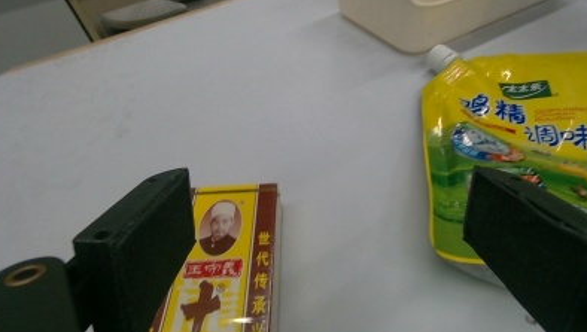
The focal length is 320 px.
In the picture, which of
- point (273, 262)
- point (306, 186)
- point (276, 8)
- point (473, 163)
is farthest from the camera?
point (276, 8)

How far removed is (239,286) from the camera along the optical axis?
0.147 metres

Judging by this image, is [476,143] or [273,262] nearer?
[273,262]

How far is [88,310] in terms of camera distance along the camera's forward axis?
0.063 m

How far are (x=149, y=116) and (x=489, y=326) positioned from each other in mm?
274

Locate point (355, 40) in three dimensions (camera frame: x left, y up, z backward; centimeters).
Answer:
(-6.2, 12.6, -32.3)

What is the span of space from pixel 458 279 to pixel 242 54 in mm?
274

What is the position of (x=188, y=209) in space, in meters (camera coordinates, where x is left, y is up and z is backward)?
(0.030, -0.012, -0.092)

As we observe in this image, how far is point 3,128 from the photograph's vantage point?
28.6 centimetres

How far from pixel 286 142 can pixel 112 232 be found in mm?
181

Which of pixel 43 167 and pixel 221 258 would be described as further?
pixel 43 167

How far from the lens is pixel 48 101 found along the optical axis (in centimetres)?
30.7

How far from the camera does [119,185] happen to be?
0.228 m

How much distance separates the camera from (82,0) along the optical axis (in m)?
1.132

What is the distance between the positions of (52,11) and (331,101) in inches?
50.07

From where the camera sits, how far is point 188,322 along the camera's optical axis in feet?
0.456

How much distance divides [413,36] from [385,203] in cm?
16.4

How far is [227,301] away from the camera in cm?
14.4

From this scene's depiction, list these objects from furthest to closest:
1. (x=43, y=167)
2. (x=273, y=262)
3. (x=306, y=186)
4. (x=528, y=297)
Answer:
(x=43, y=167)
(x=306, y=186)
(x=273, y=262)
(x=528, y=297)

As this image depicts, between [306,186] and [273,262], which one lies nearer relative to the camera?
[273,262]

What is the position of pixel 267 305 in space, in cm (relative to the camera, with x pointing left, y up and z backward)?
(1.1, -6.1, -14.1)

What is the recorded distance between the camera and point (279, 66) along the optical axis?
1.008ft

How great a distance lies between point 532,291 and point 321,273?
0.368 ft
